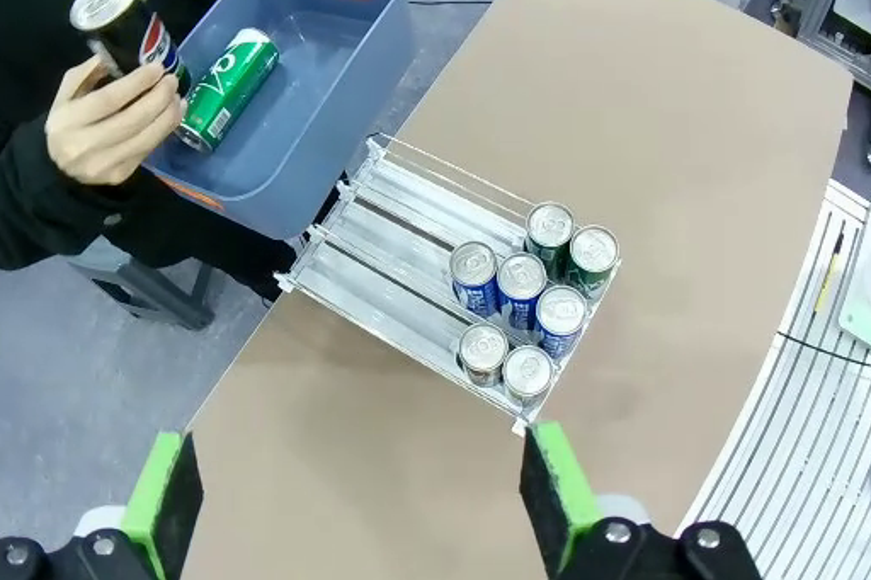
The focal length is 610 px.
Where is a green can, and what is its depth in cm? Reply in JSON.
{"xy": [240, 72], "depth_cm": 58.5}
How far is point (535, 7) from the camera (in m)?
0.91
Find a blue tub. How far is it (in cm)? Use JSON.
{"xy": [342, 31], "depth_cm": 63.3}
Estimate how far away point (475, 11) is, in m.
2.09
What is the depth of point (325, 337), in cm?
79.2
